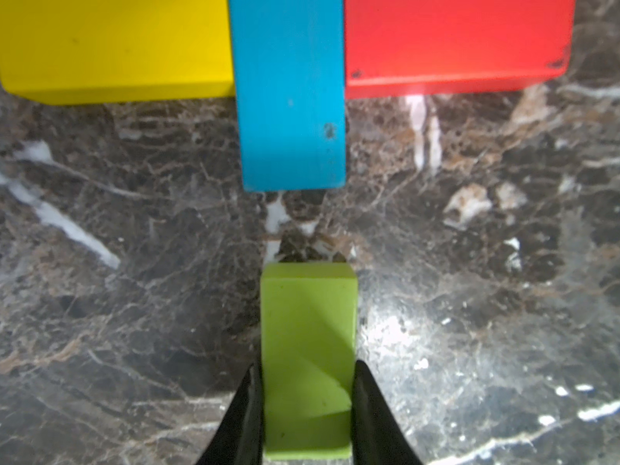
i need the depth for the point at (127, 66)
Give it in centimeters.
6.5 centimeters.
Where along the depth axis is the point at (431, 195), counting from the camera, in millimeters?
91 millimeters.
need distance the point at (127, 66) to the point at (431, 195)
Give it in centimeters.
9.7 centimeters.
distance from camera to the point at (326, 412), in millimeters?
86 millimeters.
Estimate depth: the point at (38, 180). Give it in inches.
3.2 inches.
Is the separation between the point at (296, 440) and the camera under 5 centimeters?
No.
